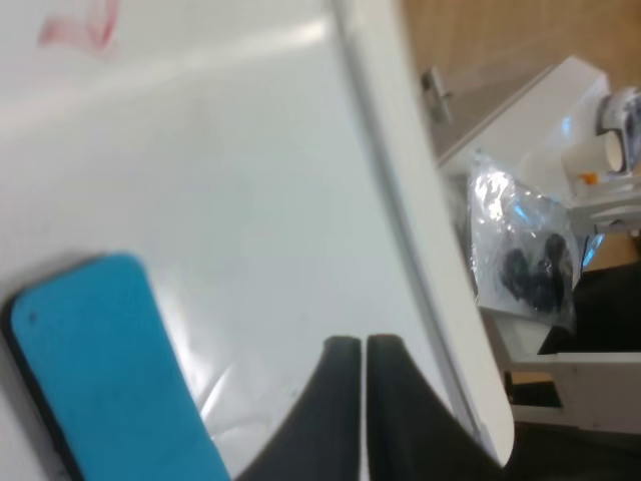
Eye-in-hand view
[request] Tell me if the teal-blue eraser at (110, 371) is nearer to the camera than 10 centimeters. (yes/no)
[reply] no
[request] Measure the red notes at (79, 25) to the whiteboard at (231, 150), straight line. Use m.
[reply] about 0.090 meters
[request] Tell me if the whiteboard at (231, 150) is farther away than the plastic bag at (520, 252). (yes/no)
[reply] no
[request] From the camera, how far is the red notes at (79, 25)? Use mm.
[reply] about 262 millimeters
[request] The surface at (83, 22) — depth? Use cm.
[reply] about 26.3 centimeters
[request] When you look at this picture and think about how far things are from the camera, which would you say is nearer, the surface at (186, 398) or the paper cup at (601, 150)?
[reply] the surface at (186, 398)
